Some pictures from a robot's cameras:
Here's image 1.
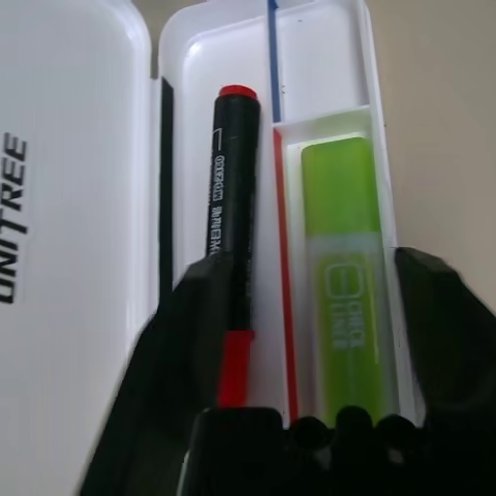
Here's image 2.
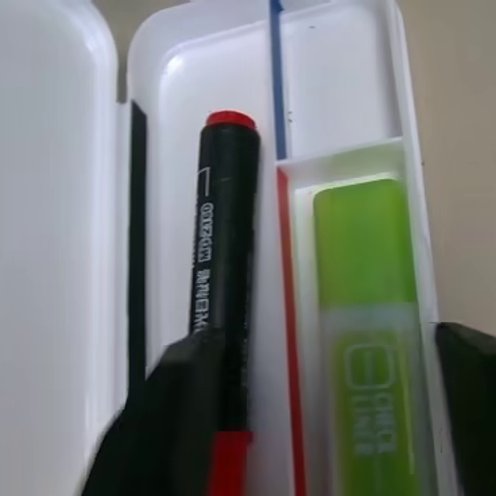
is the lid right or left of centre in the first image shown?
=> Right.
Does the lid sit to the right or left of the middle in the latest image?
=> Right.
